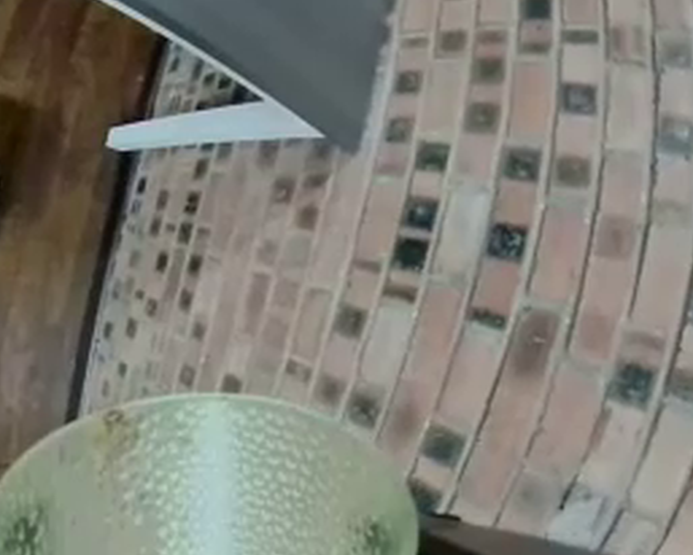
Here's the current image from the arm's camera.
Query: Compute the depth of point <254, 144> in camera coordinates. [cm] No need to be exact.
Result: Close to 76 cm.
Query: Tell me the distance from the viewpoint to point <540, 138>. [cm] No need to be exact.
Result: That's 52 cm.
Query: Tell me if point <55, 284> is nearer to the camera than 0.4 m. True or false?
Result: false
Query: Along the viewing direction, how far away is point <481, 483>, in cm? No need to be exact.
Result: Looks like 48 cm.
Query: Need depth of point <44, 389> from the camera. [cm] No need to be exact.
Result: Roughly 92 cm from the viewpoint.
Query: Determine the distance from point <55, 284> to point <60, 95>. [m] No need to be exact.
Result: approx 0.52 m
